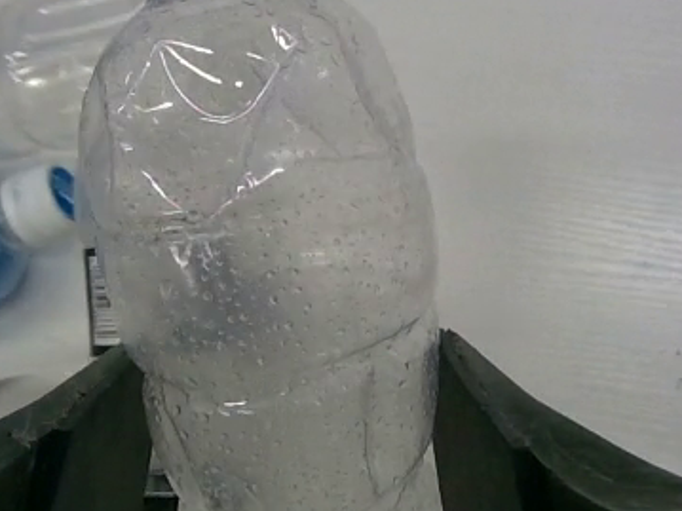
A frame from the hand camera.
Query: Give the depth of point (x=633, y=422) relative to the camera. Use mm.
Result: 286
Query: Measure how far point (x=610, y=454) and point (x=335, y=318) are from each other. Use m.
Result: 0.047
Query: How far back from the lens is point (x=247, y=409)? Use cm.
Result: 12.0
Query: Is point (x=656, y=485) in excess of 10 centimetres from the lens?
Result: nope
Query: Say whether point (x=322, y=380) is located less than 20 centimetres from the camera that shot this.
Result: yep
